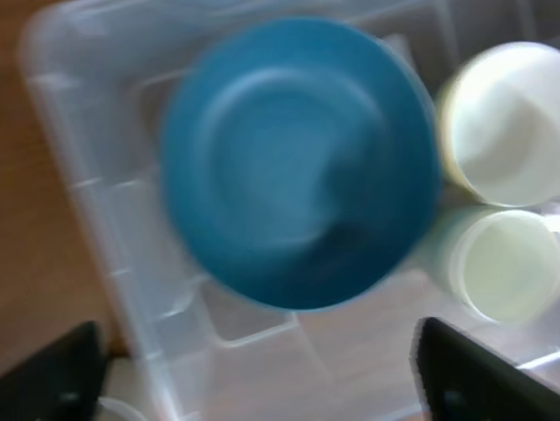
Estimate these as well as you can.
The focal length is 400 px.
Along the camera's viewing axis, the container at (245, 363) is 37 centimeters out.
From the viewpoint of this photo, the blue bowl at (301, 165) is 33 centimeters away.
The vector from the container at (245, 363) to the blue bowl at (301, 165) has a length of 19 centimeters.
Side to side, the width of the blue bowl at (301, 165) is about 20 centimeters.
